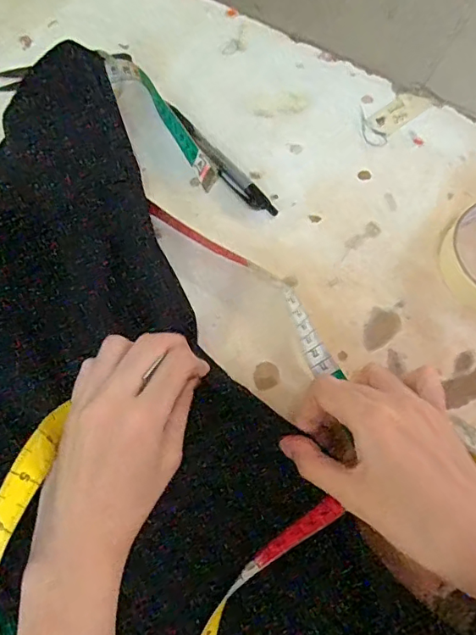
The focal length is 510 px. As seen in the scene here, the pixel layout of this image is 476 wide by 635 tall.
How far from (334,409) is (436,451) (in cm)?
5.4

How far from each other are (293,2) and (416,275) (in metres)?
2.136

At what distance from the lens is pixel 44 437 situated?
28.4 cm

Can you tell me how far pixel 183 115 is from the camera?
1.352ft

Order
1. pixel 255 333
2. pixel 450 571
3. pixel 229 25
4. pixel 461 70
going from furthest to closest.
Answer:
1. pixel 461 70
2. pixel 229 25
3. pixel 255 333
4. pixel 450 571

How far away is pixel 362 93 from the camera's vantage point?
0.426 meters

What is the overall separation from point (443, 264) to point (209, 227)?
167 millimetres

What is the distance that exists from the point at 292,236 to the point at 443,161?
13.7cm

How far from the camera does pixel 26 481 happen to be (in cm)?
26.6

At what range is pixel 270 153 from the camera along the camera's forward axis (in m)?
0.402

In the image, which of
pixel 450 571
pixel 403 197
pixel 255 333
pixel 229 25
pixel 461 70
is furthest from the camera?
pixel 461 70

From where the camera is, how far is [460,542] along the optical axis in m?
0.234

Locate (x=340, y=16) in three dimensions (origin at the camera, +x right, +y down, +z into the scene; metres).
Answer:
(0.429, -1.252, 2.158)

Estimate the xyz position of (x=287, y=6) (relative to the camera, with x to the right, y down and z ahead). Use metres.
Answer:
(0.200, -1.254, 2.093)

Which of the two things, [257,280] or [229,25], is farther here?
[229,25]

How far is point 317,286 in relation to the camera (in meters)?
0.356

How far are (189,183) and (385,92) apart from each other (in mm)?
181

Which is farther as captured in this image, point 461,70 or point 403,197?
point 461,70

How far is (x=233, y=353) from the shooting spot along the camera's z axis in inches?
13.40

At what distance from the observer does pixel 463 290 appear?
1.158ft

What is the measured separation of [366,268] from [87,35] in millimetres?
324

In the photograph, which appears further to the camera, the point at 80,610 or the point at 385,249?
the point at 385,249

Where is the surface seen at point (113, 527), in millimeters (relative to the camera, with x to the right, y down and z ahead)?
(-64, 108, 262)
